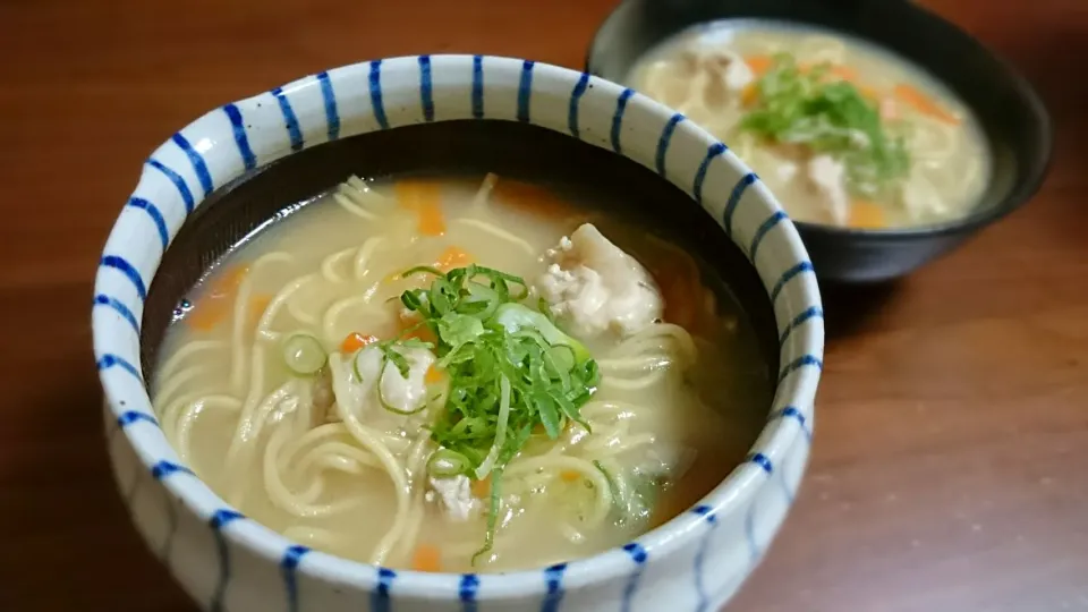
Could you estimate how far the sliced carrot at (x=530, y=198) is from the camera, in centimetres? 34.5 cm
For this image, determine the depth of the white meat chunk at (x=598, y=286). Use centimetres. 31.6 cm
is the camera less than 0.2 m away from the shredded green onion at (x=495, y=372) no
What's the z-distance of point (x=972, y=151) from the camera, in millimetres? 452 mm
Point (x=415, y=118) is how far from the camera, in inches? 12.7 in
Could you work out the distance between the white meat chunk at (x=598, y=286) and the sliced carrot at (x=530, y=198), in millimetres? 38 mm
